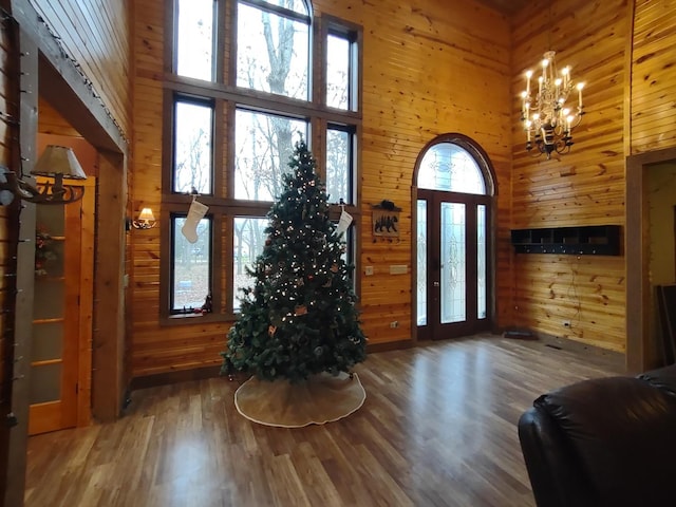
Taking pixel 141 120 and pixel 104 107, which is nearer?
pixel 104 107

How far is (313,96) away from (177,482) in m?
4.24

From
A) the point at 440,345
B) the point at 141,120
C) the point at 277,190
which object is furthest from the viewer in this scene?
the point at 440,345

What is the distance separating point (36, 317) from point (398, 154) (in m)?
4.47

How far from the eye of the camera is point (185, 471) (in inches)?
84.0

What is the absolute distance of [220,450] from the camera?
92.8 inches

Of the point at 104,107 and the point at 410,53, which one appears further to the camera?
the point at 410,53

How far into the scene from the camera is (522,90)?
5605 millimetres

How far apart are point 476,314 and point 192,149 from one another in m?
4.96

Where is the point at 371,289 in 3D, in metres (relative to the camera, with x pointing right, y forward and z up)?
(0.47, 4.63, -0.52)

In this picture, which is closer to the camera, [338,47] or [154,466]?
[154,466]

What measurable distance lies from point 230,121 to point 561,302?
17.5 feet

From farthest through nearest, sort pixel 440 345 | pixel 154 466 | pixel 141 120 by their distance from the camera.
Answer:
pixel 440 345
pixel 141 120
pixel 154 466

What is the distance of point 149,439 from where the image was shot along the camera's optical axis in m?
2.49

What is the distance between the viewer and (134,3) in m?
3.42

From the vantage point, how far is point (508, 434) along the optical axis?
8.38 feet

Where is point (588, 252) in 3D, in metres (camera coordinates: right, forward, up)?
(3.47, 4.51, 0.01)

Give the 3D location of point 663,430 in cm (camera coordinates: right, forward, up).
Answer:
(106, 106, -58)

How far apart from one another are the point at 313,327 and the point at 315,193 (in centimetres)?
130

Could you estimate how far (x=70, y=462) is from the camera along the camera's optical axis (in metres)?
2.21

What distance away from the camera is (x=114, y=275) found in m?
2.72

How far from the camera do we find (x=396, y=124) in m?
4.86

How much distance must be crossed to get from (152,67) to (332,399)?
3930 millimetres
